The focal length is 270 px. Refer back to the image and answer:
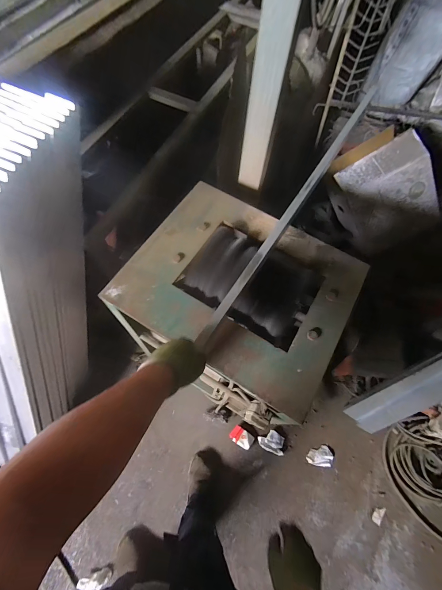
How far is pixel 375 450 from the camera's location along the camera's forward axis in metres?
1.262

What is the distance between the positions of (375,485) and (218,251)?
4.212 ft

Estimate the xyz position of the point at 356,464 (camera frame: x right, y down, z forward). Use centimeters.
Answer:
(61.4, 76.8, 124.2)

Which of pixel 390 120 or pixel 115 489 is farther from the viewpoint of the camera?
pixel 390 120

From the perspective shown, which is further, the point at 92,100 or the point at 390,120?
the point at 390,120

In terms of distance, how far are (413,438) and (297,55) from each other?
220.9cm

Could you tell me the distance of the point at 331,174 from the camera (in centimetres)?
131.3

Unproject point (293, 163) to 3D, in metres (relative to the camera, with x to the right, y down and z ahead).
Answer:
(0.426, -0.770, 1.605)

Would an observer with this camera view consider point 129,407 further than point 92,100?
No

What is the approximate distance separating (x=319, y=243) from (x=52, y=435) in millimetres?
756

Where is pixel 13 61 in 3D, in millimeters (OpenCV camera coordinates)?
(-723, -814, 957)

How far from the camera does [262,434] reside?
1.257 meters

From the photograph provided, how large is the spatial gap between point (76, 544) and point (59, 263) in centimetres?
107.7

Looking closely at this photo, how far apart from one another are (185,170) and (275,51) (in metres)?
0.719

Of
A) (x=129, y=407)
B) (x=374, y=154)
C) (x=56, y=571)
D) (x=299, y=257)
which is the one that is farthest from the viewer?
(x=374, y=154)

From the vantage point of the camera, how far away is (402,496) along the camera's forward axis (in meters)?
1.201

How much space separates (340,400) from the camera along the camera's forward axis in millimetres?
1345

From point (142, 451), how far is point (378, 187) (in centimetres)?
158.6

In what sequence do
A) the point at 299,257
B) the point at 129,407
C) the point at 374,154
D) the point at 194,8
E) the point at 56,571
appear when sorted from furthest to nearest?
1. the point at 194,8
2. the point at 374,154
3. the point at 56,571
4. the point at 299,257
5. the point at 129,407

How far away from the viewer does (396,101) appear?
1.668 meters

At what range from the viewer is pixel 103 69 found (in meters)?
1.235

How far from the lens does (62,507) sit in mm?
293

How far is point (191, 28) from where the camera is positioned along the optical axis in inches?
57.27
